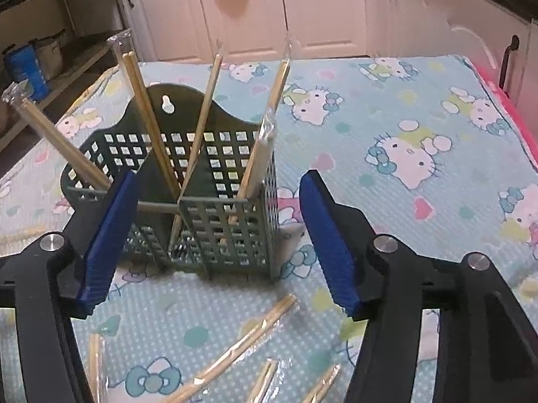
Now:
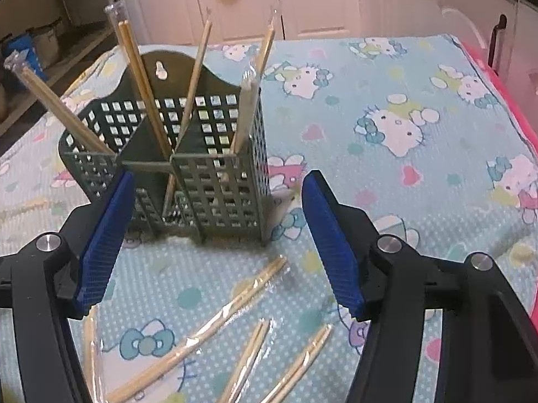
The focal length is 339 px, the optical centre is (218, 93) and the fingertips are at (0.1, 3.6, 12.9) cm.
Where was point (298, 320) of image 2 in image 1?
[307, 360]
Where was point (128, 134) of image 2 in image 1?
[132, 165]
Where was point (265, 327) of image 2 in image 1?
[273, 366]
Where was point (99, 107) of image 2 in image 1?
[102, 138]
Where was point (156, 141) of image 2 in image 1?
[162, 176]
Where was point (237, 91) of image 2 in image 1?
[247, 128]
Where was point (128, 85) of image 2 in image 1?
[132, 117]
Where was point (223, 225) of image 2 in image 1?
[231, 263]
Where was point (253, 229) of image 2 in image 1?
[262, 267]
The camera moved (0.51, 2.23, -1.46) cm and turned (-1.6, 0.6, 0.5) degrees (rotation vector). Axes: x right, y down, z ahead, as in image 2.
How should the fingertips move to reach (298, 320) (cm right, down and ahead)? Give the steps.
Match in image 1: (307, 360)
Lens distortion: too large to triangulate
Depth by eye ≈ 20.7 cm
Right of the camera ≈ 6.0 cm
Down from the camera ≈ 17.0 cm
From the fingertips = (right, down, depth) − fingertips = (6.0, 17.0, 20.7) − (0.1, 3.6, 12.9) = (5.9, 13.4, 7.8) cm
Between the fingers? no
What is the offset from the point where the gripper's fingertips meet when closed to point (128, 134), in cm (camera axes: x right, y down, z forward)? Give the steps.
Match in image 1: (132, 165)
Lens distortion: too large to triangulate
Depth by eye ≈ 34.4 cm
Right of the camera ≈ -9.5 cm
Down from the camera ≈ 4.2 cm
From the fingertips = (right, down, depth) − fingertips = (-9.5, 4.2, 34.4) − (0.1, 3.6, 12.9) = (-9.6, 0.6, 21.5) cm
Between the fingers? no
